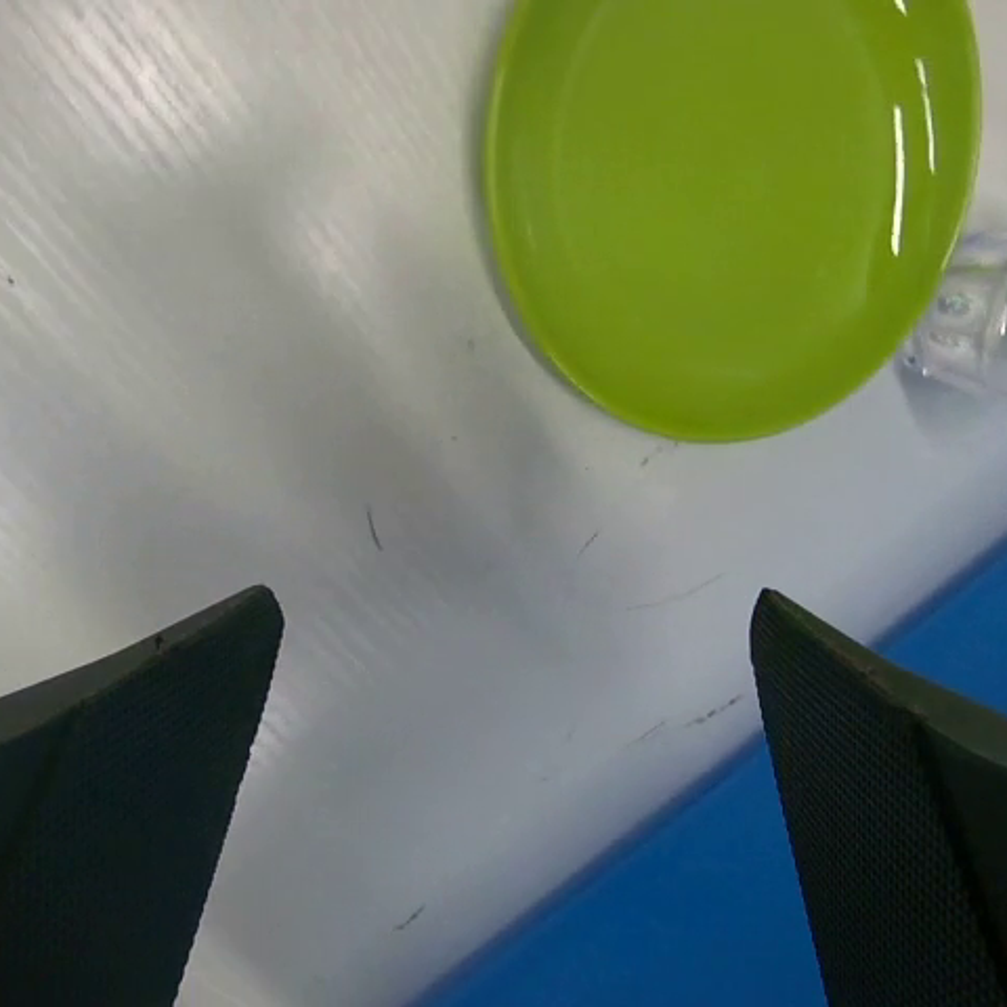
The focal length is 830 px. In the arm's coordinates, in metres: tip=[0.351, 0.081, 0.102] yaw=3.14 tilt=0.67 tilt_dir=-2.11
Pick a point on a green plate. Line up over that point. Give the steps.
Green plate: at (733, 179)
Going straight down, the gripper lands at: (401, 475)
Offset right in the picture ≈ 0.096 m
Offset up in the picture ≈ 0.079 m
Picture right, in the arm's axes = (cos(yaw), sin(yaw)) = (cos(3.14), sin(3.14)) = (-1.000, 0.002)
Picture up, in the arm's axes = (-sin(yaw), cos(yaw)) = (-0.002, -1.000)
Move = offset right × picture right + offset up × picture up = 0.096 × (-1.000, 0.002) + 0.079 × (-0.002, -1.000) = (-0.096, -0.079) m
Goal = tip + move = (0.351, 0.081) + (-0.096, -0.079) = (0.255, 0.002) m
Length of the move = √((-0.096)² + (-0.079)²) = 0.124 m
Already lined up (within 0.02 m)? 0.124 ≥ 0.02, so no
